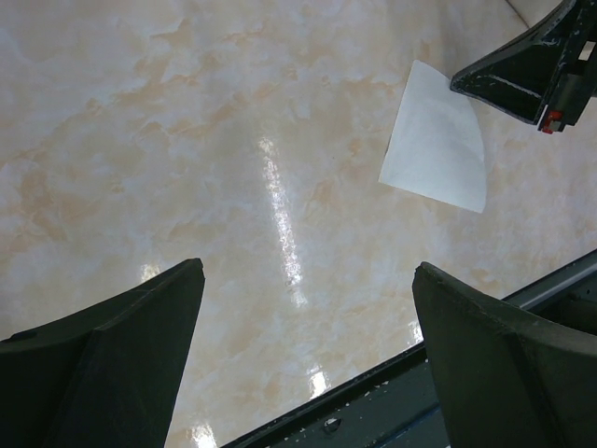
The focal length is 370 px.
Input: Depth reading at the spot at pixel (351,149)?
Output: approximately 30.6 cm
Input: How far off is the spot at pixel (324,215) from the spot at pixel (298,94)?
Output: approximately 9.7 cm
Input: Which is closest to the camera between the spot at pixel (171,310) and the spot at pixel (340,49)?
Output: the spot at pixel (171,310)
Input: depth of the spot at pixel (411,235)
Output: approximately 34.9 cm
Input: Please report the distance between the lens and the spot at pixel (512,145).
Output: approximately 39.5 cm
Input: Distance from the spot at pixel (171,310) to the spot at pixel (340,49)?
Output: approximately 25.1 cm
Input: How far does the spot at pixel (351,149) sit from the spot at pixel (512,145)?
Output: approximately 21.0 cm
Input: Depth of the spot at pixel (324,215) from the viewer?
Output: approximately 30.3 cm
